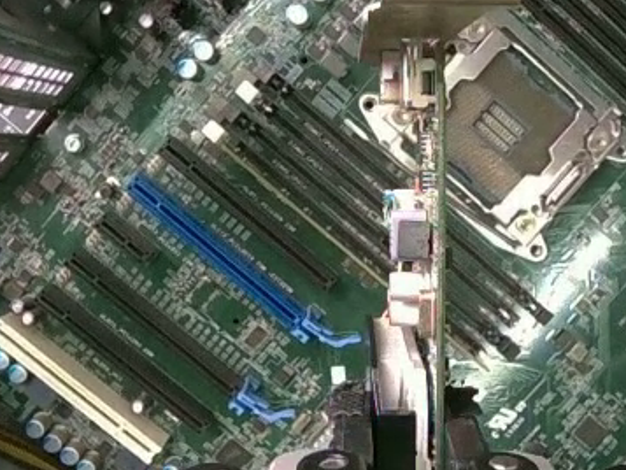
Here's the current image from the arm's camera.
Tell me how far into the scene the surface at (584, 62) sits, measured from the camera.
Answer: 277 mm
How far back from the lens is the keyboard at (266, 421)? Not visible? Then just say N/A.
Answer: N/A
Find the distance between the surface at (302, 41) and the camera.
Answer: 283 mm
Locate a CPU socket with one point. Not visible? Then just say N/A.
Answer: (516, 134)
